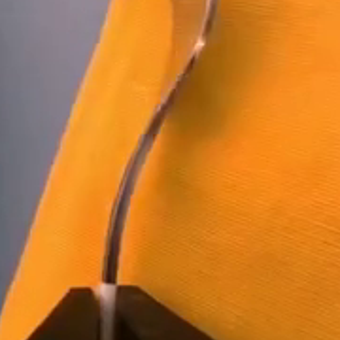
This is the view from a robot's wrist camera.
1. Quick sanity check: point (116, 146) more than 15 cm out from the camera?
no
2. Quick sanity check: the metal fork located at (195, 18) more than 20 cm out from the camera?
no
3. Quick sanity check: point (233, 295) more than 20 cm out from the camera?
no
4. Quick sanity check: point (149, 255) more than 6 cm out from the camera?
yes
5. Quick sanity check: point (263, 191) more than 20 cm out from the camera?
no
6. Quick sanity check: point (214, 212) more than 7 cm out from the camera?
yes
